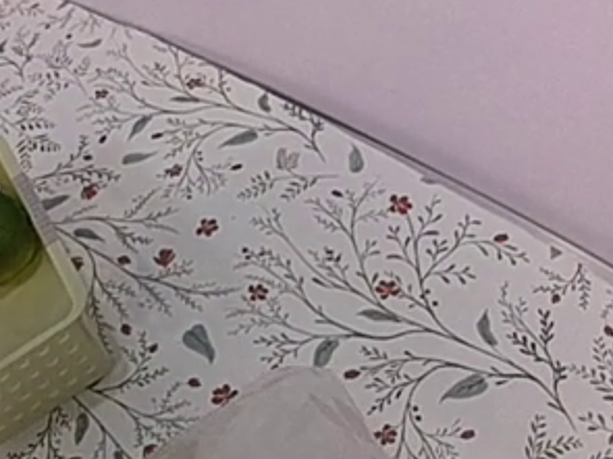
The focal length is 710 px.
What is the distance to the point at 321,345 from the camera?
18.25 inches

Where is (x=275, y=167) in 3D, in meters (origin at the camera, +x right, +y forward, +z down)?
(-0.025, 0.566, -0.050)

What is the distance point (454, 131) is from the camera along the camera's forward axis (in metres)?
0.53

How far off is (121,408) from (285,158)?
238mm

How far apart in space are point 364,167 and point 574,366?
22.3 centimetres

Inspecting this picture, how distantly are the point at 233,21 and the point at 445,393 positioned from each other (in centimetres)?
36.9

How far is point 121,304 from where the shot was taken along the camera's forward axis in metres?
0.50

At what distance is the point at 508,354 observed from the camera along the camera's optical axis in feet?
1.46

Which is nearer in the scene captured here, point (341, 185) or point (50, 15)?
point (341, 185)

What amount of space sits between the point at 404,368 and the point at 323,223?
13.3 cm

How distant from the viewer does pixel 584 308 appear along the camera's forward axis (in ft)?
1.50

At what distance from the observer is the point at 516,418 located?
0.42 m

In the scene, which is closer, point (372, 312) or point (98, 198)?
point (372, 312)

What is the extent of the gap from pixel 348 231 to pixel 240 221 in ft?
0.27

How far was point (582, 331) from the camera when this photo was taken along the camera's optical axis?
0.45 metres

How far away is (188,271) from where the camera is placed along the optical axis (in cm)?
51.3

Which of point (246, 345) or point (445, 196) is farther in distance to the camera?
point (445, 196)

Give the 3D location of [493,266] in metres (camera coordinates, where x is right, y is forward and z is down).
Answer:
(0.131, 0.487, 0.025)

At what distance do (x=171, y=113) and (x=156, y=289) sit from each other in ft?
0.62

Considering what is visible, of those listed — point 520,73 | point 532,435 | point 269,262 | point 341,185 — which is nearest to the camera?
point 532,435

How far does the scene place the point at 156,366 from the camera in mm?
467

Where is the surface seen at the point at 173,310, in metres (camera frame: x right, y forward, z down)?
(-0.094, 0.494, 0.057)

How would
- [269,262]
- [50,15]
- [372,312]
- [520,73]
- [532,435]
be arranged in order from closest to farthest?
[532,435]
[520,73]
[372,312]
[269,262]
[50,15]
